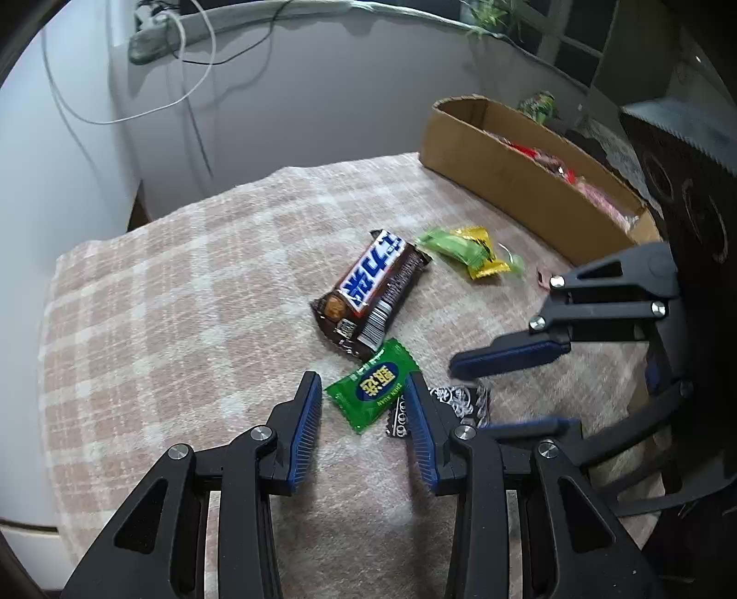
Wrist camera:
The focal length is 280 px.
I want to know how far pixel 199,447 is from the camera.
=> 10.1 cm
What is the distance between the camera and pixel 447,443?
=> 7.6 cm
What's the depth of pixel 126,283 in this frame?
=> 14.0 cm
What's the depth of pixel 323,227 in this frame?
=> 18.0 cm
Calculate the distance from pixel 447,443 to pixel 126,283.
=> 20.3 cm
